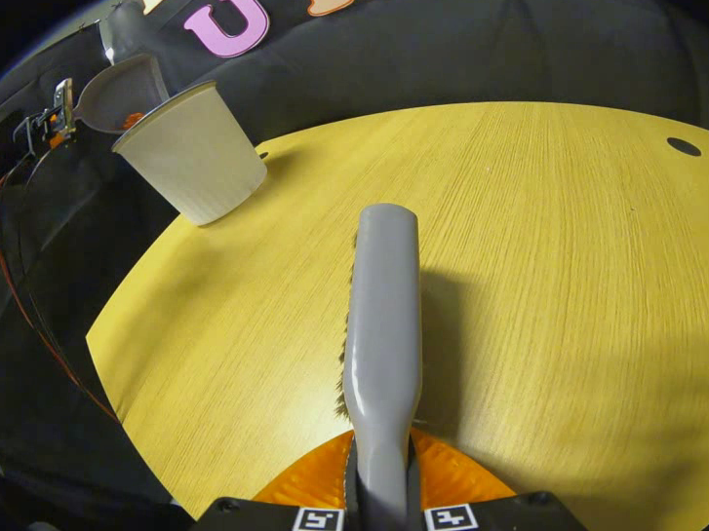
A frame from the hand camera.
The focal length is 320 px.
Prompt: checking depth order, the point at (x=307, y=373) or the point at (x=331, y=264) nearer the camera?
Response: the point at (x=307, y=373)

Prompt: Which is farther out, the point at (x=556, y=389) or the bin at pixel (x=193, y=167)?
Response: the bin at pixel (x=193, y=167)

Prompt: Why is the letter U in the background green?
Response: The letter U is not green; it is pinkish purple.

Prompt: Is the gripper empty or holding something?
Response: Holding something

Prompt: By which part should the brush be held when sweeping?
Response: By its handle

Prompt: Answer this for the image: the point at (x=206, y=332) closer to the camera than the point at (x=304, y=515)? True or false?
Response: false

